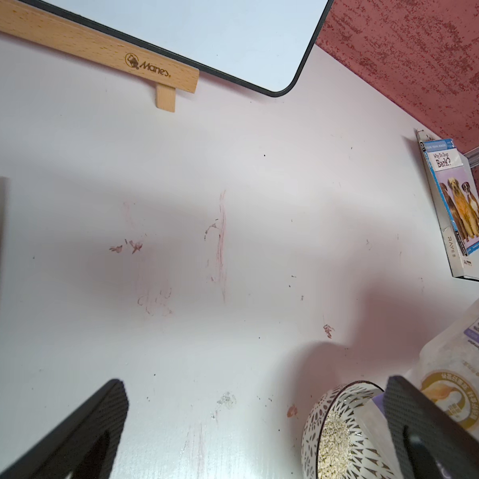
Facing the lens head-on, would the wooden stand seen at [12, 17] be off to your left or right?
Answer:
Right
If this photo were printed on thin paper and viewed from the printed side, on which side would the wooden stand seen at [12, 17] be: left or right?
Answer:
Left
